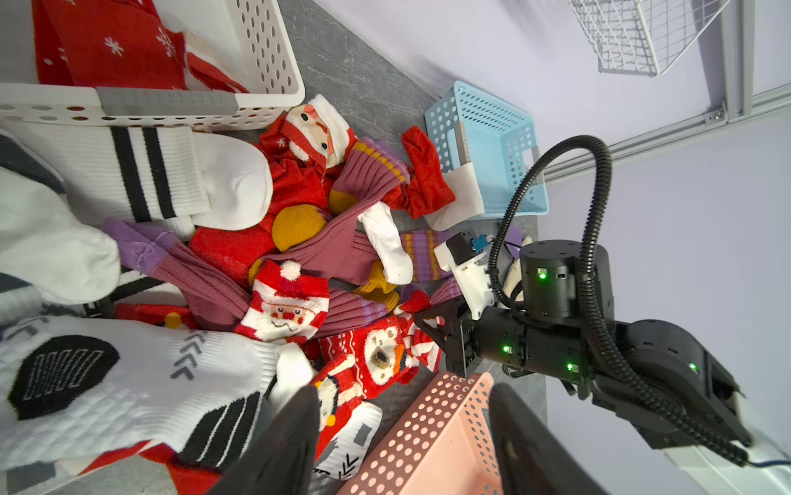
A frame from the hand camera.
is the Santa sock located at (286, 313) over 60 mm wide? Yes.
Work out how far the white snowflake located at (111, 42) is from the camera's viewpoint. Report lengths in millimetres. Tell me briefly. Approximately 212 mm.
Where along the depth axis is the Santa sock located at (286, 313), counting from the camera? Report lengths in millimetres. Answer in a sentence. It's 266 mm away.
